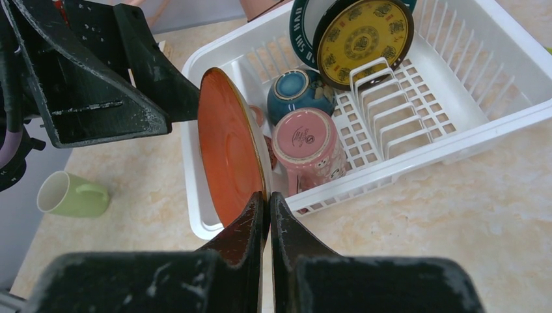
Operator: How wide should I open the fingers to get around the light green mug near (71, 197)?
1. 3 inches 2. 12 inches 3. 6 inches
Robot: 1
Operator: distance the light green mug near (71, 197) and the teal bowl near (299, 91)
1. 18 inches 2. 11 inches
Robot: 1
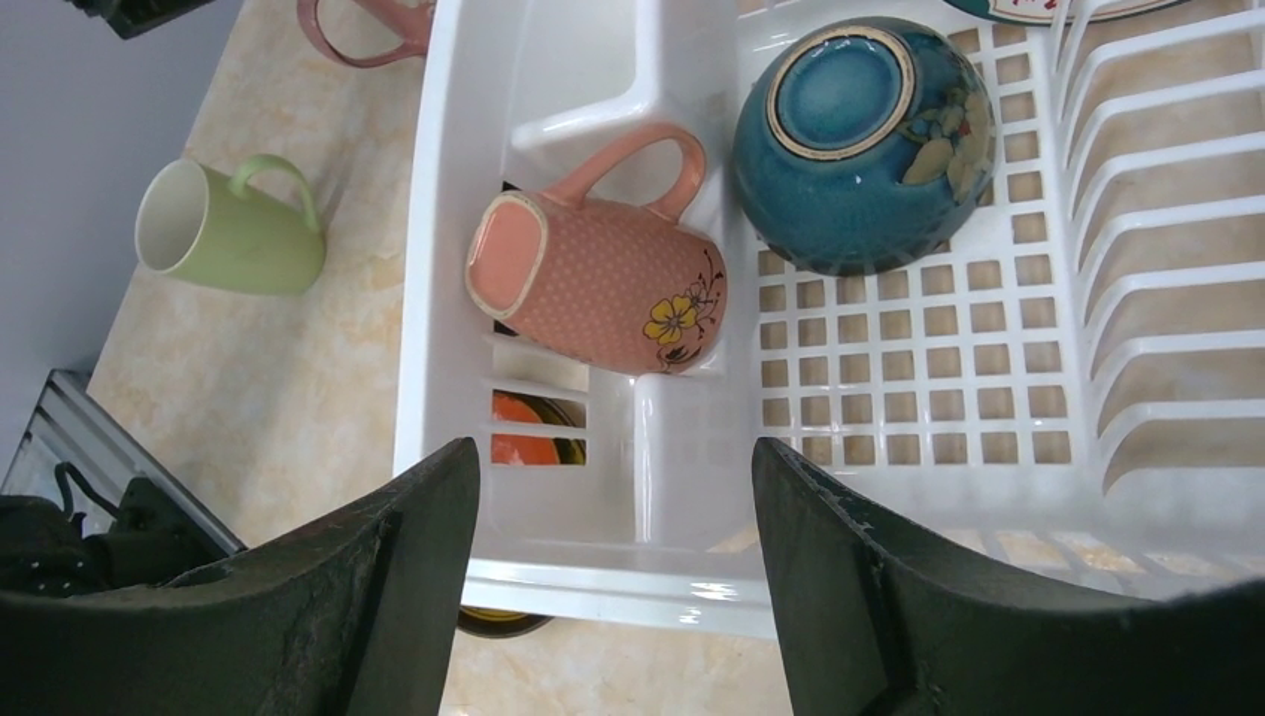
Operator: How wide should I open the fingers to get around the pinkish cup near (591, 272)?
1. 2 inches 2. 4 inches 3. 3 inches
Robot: 2
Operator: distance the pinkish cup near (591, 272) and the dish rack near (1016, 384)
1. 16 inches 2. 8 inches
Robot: 2
